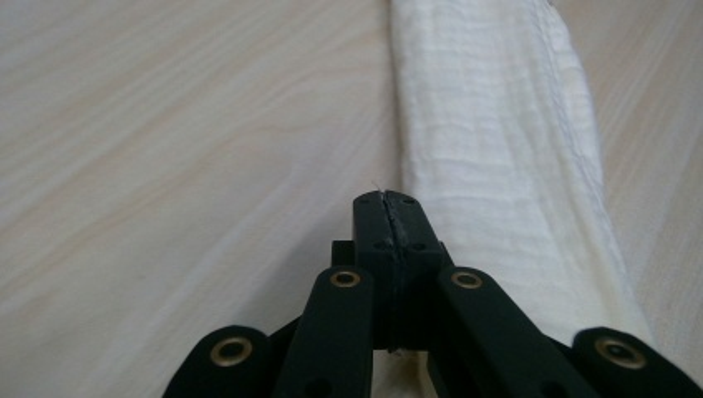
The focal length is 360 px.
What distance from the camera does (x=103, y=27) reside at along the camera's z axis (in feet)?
0.551

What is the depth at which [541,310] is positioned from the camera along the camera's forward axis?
0.353ft

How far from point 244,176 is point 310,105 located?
4.2 cm

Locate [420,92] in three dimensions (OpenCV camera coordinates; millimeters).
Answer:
(31, -48, 160)

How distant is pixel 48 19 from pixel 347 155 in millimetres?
157

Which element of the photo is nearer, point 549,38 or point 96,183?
point 96,183

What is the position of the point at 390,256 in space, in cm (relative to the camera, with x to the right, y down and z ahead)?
(0.8, 1.2, 7.7)

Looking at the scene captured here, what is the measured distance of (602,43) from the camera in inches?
7.09

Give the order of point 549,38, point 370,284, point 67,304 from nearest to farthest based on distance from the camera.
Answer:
point 370,284, point 67,304, point 549,38

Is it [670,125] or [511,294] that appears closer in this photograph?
[511,294]

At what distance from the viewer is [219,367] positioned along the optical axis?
2.14 inches

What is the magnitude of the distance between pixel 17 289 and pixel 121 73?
94mm

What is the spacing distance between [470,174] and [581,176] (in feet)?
0.151

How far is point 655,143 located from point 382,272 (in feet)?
0.499

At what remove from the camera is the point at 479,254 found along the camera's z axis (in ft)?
0.424

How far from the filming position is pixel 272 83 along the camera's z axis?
0.158 m

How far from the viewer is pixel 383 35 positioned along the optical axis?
175 mm

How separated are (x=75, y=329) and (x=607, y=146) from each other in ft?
0.691

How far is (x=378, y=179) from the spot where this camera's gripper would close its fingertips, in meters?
0.031

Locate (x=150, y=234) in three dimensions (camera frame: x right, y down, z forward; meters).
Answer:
(-0.071, 0.012, 0.127)

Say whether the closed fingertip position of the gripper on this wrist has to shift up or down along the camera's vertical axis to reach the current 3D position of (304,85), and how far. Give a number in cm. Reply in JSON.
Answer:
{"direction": "up", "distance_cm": 5.8}

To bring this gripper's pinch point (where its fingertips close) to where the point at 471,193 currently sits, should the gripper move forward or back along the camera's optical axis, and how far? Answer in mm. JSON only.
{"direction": "forward", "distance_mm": 26}

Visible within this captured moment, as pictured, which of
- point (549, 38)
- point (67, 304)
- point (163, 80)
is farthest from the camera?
point (549, 38)

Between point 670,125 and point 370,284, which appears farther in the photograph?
point 670,125

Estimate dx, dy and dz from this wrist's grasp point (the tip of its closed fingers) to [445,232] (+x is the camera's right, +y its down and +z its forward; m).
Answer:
(0.025, 0.005, 0.018)

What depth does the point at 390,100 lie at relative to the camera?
0.157m

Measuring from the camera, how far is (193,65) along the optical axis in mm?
161
